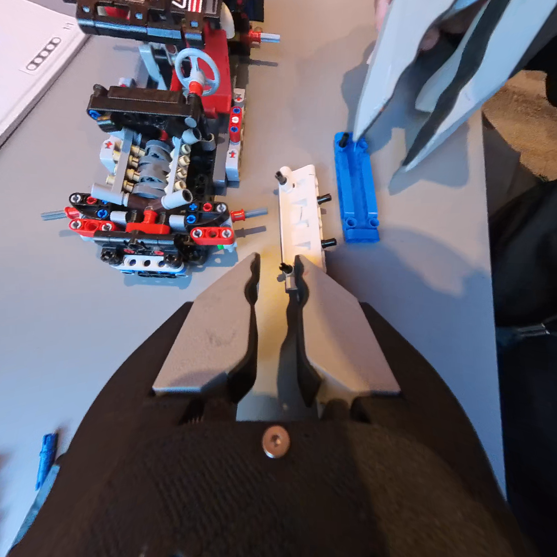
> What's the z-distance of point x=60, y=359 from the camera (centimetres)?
From where the picture was taken, point x=60, y=359 is about 13.5 cm away.
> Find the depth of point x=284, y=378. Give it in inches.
Point x=284, y=378 sits 5.6 in from the camera.
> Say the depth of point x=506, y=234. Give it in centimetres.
In camera coordinates, point x=506, y=234 has a depth of 18.7 cm.
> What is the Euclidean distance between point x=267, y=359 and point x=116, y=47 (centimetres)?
The Euclidean distance from point x=267, y=359 to point x=116, y=47 measures 27.9 cm.
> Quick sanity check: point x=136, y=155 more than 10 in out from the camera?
no
